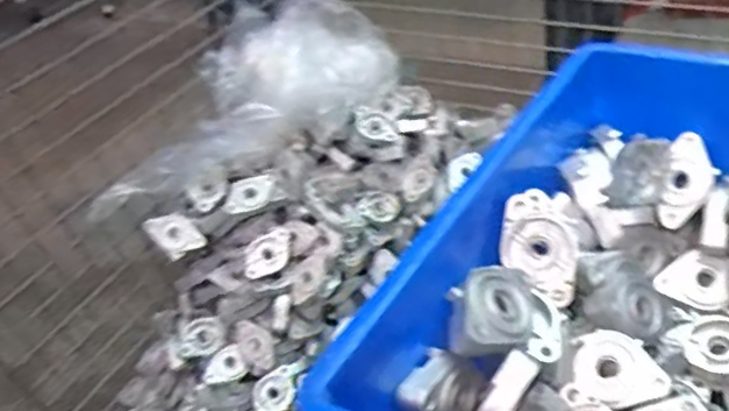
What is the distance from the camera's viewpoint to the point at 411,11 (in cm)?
129.7

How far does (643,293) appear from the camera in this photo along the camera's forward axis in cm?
55.1

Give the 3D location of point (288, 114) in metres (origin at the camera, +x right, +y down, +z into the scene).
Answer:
(-0.128, -0.163, 1.239)

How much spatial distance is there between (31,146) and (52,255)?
0.171 meters

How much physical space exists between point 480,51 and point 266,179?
48.4 cm

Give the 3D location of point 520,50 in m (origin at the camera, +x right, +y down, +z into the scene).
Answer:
(0.307, -0.300, 1.248)

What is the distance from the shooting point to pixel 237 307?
1.214 m

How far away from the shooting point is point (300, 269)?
1.202 metres

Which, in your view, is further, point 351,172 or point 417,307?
point 351,172

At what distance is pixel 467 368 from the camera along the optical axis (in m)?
0.478

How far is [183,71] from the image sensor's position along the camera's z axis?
4.159 ft

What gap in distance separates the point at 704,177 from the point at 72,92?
0.925 metres

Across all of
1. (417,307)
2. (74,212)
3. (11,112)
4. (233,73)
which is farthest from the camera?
(233,73)

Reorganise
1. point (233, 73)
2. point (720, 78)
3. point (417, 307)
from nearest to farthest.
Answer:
1. point (417, 307)
2. point (720, 78)
3. point (233, 73)

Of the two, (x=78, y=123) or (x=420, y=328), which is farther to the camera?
(x=78, y=123)

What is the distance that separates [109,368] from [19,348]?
17.6 centimetres

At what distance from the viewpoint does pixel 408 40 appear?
1311 millimetres

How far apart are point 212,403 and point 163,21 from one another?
672mm

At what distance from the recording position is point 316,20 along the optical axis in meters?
1.276

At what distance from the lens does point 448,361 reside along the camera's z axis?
470mm

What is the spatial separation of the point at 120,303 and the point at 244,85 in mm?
454

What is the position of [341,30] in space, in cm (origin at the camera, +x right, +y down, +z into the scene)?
(-3.4, -33.1, 129.3)

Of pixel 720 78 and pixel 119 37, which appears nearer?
pixel 720 78
